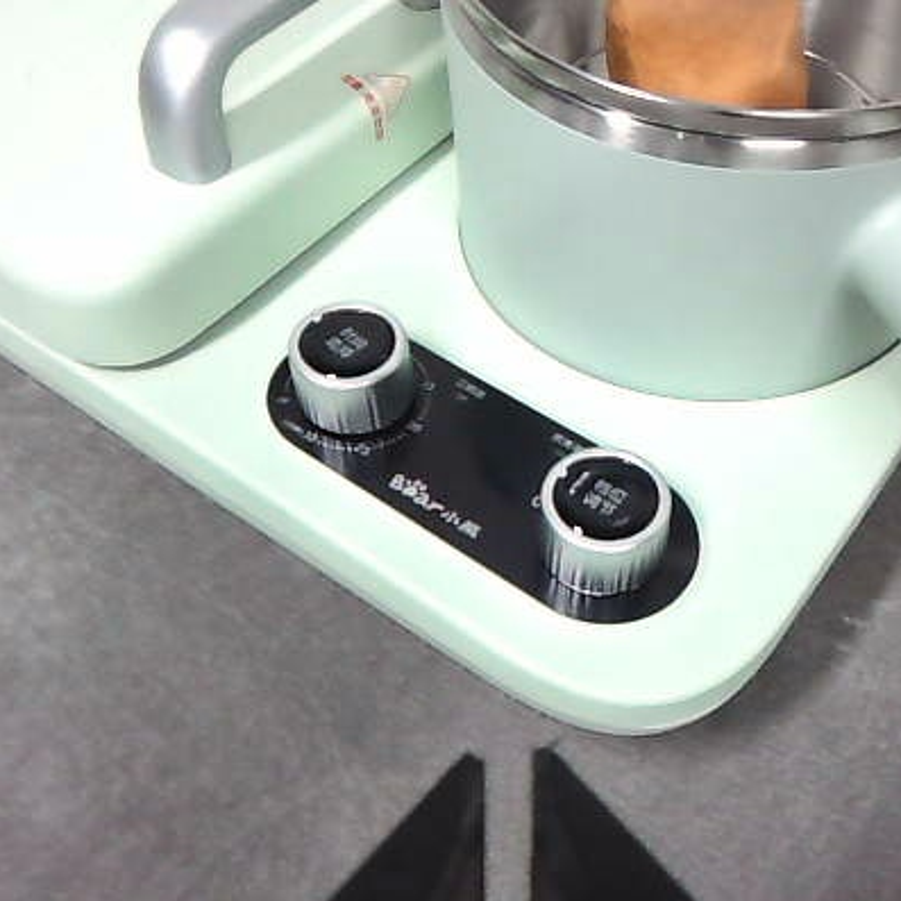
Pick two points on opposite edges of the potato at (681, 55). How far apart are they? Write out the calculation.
Real span ≈ 5.2 cm
Opposite edges: (609, 55), (802, 55)
Span in the image = 802 - 609 = 193 px
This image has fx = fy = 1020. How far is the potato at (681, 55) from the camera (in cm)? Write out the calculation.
Distance from the camera = focal length * real span / span in the image = 1020 * 5.2 / 193 = 27.5 cm
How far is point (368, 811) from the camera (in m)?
0.286
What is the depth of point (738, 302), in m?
0.262
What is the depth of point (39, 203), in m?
0.292
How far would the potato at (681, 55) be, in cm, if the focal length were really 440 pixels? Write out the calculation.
Distance from the camera = focal length * real span / span in the image = 440 * 5.2 / 193 = 11.9 cm
